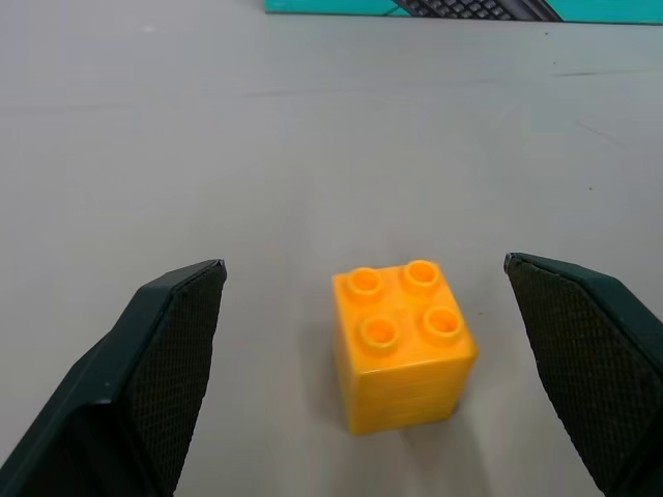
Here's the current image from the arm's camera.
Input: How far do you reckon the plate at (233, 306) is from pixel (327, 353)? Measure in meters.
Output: Plate not found
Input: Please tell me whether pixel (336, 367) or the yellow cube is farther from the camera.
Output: Pixel (336, 367)
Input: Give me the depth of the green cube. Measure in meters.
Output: Not in frame
